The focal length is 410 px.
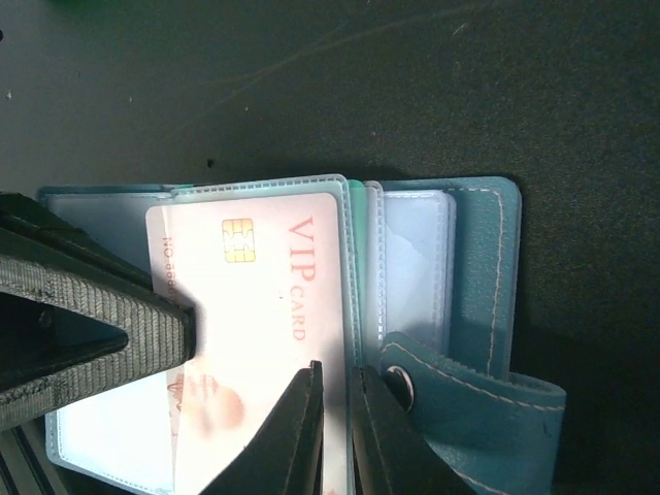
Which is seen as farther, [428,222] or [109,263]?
[109,263]

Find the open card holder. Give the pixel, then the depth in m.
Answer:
[480, 268], 0.087 m

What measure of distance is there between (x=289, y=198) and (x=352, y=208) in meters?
0.02

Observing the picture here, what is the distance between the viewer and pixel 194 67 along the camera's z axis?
15.4 cm

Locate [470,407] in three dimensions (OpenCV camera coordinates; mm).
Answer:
(27, 30, 75)

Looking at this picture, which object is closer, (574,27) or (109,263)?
(574,27)

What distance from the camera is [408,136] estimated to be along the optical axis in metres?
0.10

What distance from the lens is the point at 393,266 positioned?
0.09 meters

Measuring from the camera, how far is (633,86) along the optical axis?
0.07m

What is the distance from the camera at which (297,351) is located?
0.325ft

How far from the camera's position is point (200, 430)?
114 mm

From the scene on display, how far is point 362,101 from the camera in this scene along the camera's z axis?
0.11 metres

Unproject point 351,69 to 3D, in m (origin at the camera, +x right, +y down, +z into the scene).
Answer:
(0.007, -0.050, 0.112)

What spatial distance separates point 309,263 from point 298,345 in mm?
21

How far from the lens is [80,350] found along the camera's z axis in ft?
0.37

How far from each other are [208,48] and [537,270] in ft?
0.45

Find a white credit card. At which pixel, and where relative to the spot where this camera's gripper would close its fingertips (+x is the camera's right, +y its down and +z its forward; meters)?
[259, 310], offset (-0.020, -0.017, 0.008)

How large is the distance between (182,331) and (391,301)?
56 mm

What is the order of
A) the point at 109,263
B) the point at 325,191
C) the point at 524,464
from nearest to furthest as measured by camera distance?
the point at 524,464 < the point at 325,191 < the point at 109,263
